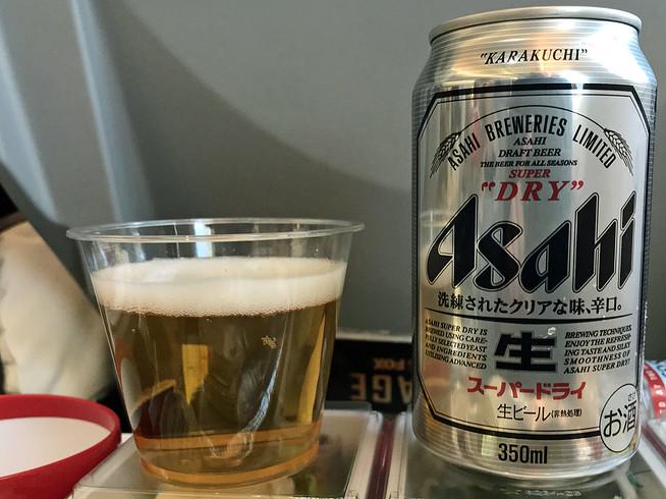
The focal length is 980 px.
(1) The clear plastic cup near (221, 339) — depth?
Solution: 0.26 m
(2) How long is the silver aluminum can near (531, 239) at its longest point?
Solution: 0.12 m
(3) gripper aperture needed for the clear plastic cup near (221, 339)?
Solution: 0.07 m
(4) Depth estimate for the beer foam near (219, 285), please.
Solution: 0.25 m
(5) I'm curious how wide the silver aluminum can near (531, 239) is.
Solution: 0.06 m
